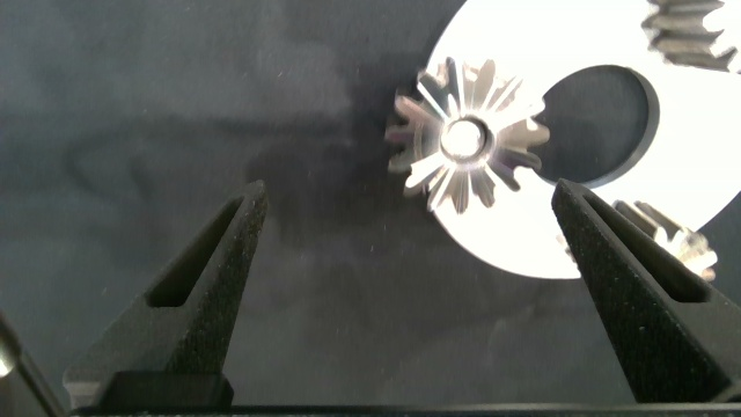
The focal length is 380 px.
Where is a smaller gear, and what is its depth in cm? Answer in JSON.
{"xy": [469, 132], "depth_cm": 11.6}
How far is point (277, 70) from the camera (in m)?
0.147
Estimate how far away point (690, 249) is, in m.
0.136
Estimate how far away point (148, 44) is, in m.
0.145
